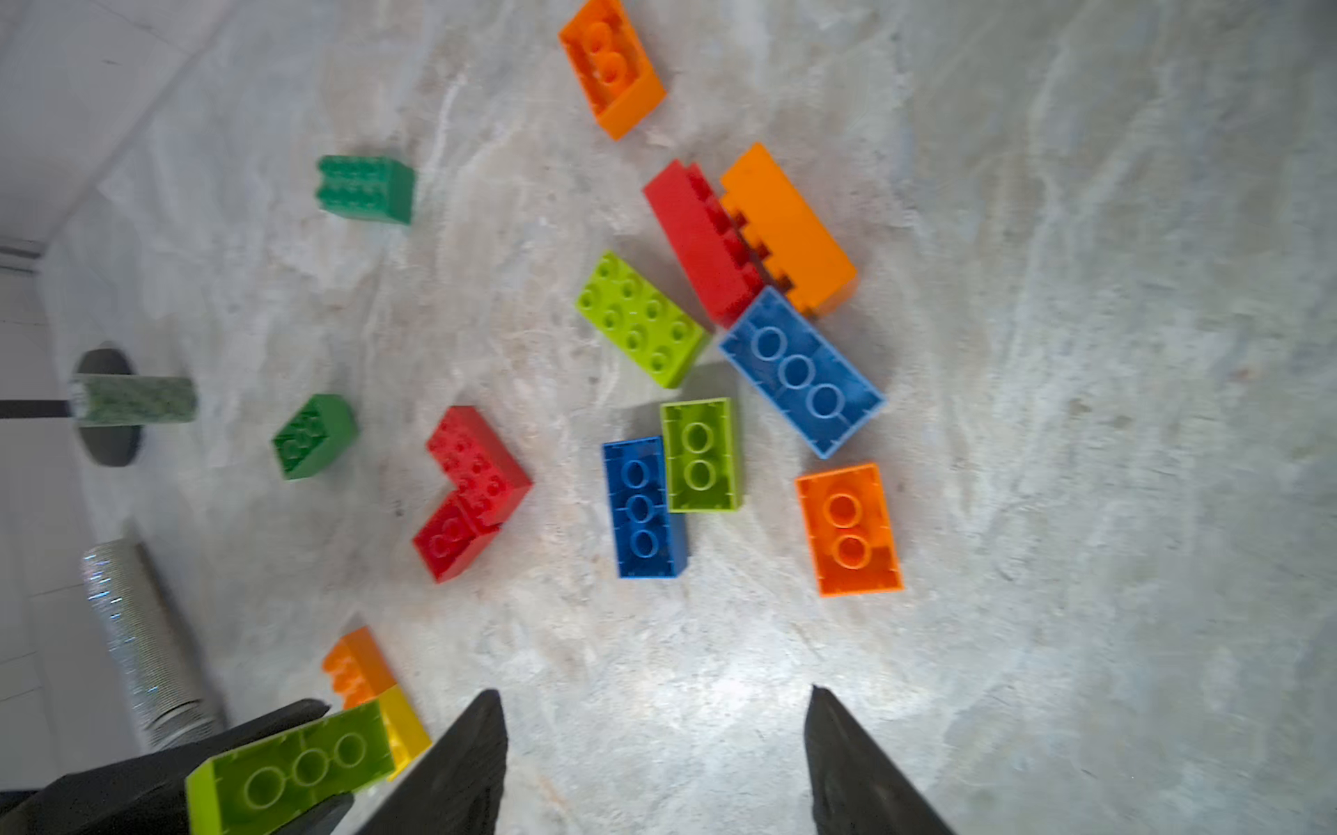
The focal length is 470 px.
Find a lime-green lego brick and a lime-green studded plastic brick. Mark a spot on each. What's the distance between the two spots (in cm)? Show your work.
Lime-green lego brick: pixel (702, 467), depth ≈ 22.1 cm
Lime-green studded plastic brick: pixel (647, 325), depth ≈ 22.2 cm
Gap in the image plane ≈ 6.8 cm
Depth gap = 22.2 - 22.1 = 0.1 cm
Distance = √(gap in the image plane² + depth gap²) = √(6.8² + 0.1²) = 6.8 cm
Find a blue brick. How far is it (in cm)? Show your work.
Position in the image: (773, 346)
Edges: (741, 317), (856, 431)
Apparent size = √((856 - 741)² + (431 - 317)²) = 162 px
Physical size ≈ 6.5 cm
Depth = focal length × physical size / apparent size = 470 × 6.5 / 162 = 18.9 cm
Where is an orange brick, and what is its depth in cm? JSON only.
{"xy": [842, 499], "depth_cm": 19.8}
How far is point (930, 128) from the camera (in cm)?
19.0
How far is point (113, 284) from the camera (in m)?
0.484
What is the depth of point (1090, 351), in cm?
17.2
